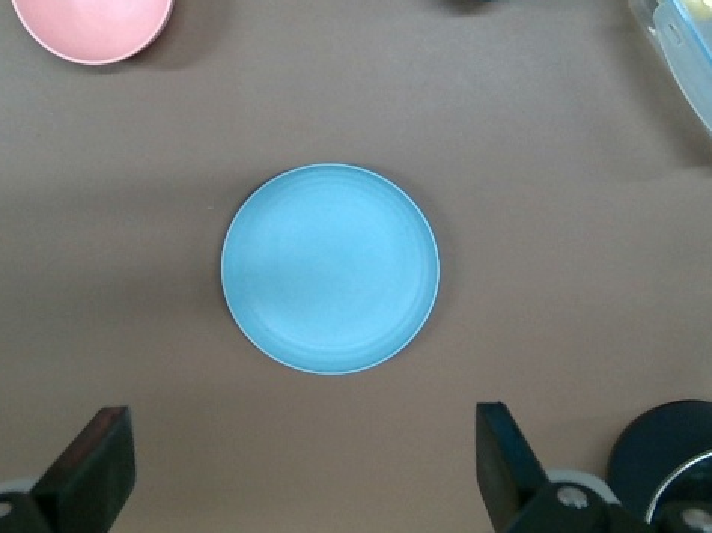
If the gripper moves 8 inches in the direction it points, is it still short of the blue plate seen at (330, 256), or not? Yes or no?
Yes.
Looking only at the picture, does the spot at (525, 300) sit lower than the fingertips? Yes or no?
No.
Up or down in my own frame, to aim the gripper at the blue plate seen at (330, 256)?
Down.
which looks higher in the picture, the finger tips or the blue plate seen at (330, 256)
The blue plate seen at (330, 256).
